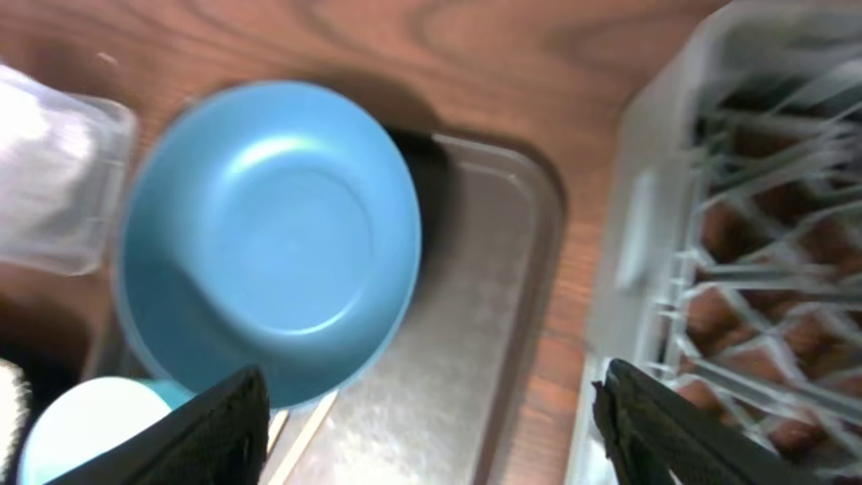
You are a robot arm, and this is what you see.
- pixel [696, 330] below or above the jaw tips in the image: Above.
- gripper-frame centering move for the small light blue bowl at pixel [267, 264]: 0.114 m left / 0.072 m down.
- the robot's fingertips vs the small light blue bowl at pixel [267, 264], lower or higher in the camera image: Lower.
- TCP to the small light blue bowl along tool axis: 0.200 m.
